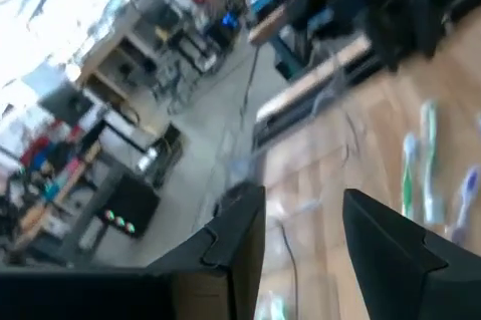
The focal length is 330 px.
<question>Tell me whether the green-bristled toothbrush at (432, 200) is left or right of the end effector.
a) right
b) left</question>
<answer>a</answer>
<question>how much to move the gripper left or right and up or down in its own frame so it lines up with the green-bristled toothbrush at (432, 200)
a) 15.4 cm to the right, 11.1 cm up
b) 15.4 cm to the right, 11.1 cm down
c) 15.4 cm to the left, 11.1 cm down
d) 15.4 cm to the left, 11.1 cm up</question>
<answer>b</answer>
